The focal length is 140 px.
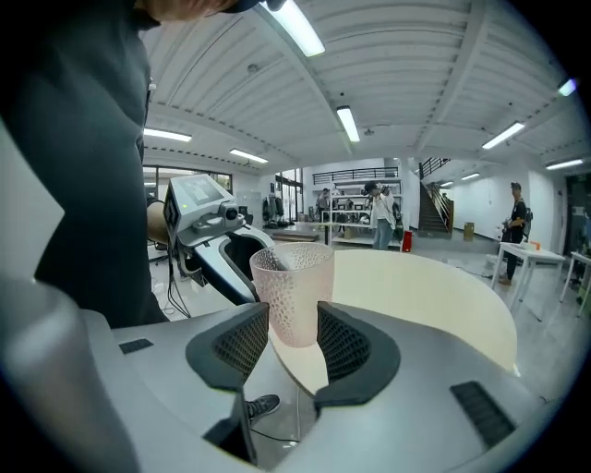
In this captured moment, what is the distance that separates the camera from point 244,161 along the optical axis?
4.498 meters

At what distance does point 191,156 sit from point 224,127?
1.947 meters

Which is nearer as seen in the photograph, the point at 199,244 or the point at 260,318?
the point at 260,318

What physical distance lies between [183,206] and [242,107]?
2844mm

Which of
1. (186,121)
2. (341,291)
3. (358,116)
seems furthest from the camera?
(358,116)

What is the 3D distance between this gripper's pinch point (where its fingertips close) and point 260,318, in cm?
2.4

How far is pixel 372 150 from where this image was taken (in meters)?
3.344

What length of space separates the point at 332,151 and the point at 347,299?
4391 mm

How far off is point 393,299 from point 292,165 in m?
5.065

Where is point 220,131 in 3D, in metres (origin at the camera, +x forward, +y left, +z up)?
(2.281, 1.474, 2.053)

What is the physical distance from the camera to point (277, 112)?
209.3 centimetres

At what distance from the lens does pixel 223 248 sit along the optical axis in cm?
15.8

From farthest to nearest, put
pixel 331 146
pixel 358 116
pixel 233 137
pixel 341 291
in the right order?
1. pixel 331 146
2. pixel 233 137
3. pixel 358 116
4. pixel 341 291

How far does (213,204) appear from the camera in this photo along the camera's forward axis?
0.545 ft

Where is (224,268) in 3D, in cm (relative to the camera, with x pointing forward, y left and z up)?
(14.0, 7.4, -3.9)

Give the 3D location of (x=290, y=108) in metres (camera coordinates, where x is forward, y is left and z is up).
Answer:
(2.003, 0.044, 2.212)

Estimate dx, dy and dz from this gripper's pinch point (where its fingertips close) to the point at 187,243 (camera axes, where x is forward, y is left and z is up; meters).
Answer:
(0.035, 0.116, 0.040)

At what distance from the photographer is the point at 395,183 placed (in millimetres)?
3210

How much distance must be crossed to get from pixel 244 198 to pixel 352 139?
13.261 ft

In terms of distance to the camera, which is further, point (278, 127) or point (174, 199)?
point (278, 127)

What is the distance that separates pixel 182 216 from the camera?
5.24 inches

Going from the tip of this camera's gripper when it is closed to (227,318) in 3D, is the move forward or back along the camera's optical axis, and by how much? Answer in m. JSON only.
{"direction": "back", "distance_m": 0.036}

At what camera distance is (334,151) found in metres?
3.759

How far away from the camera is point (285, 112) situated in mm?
2105

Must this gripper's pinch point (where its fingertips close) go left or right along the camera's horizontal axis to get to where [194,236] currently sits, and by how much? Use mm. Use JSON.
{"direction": "left", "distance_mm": 112}

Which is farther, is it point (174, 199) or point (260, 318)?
point (174, 199)

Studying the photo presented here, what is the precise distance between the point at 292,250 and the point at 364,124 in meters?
3.446
